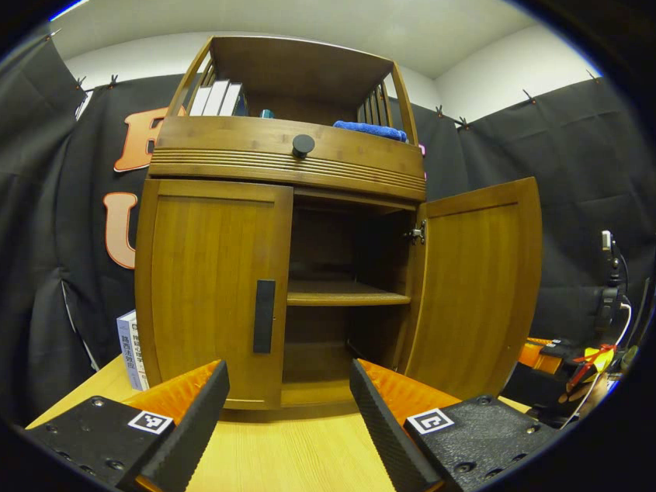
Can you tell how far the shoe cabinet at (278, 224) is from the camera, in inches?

Roughly 16.6 in from the viewpoint.

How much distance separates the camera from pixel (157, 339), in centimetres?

Around 34.5 cm.

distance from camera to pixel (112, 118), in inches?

Pixel (112, 118) sits about 24.2 in away.

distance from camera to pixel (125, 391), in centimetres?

Its depth is about 36.9 cm.

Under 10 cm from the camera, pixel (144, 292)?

Nope

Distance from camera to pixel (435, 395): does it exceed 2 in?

Yep

